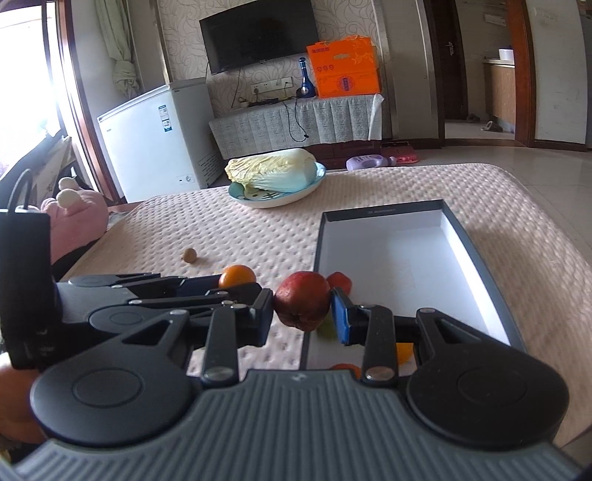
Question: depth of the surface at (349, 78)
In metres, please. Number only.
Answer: 1.52

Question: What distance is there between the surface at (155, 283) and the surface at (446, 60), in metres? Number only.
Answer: 3.62

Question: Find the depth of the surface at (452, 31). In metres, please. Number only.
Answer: 2.27

